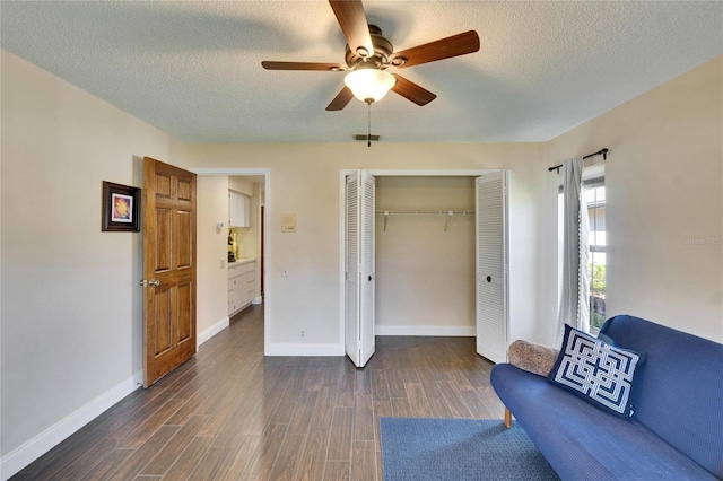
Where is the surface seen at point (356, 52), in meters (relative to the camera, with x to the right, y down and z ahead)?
(-0.02, -0.91, 1.48)

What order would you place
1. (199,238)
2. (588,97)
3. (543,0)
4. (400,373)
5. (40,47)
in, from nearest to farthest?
(543,0), (40,47), (588,97), (400,373), (199,238)

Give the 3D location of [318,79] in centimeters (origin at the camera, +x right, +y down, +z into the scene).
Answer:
(-31, -113, 214)

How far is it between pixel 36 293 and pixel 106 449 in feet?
3.80

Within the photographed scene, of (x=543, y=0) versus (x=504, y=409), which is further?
(x=504, y=409)

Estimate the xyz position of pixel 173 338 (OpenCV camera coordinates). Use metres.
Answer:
(-1.99, 1.03, 3.22)

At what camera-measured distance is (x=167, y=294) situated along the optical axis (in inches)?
124

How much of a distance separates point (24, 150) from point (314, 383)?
2.80 meters

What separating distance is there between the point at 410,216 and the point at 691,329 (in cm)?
292

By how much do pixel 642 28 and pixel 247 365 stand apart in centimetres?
414

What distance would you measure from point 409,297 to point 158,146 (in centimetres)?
354

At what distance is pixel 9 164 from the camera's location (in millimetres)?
1878

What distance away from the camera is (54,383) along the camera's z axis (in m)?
2.13

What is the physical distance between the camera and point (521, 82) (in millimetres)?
2225

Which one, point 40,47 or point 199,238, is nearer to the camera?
point 40,47

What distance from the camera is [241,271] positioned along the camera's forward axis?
5551mm

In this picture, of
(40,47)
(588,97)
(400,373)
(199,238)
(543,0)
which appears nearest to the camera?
(543,0)

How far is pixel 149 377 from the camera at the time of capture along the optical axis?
2861 millimetres

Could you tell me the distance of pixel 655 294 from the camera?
2240 mm

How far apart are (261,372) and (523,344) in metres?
2.54

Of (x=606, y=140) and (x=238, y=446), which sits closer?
(x=238, y=446)

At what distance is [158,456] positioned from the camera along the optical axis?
2.00m

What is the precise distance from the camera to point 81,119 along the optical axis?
2354 millimetres
